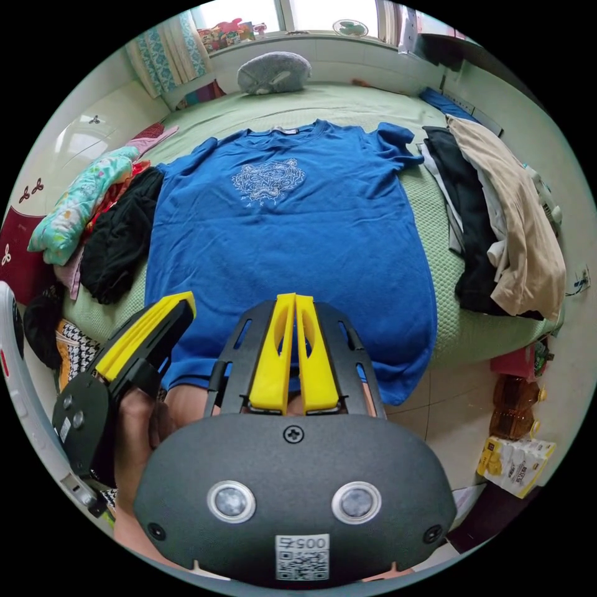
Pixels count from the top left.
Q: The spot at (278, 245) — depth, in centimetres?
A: 21.0
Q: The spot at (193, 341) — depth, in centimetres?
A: 20.5
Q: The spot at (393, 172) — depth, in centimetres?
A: 20.4
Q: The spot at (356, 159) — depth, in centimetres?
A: 23.7
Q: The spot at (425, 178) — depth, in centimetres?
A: 21.4
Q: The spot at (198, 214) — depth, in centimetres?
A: 22.8
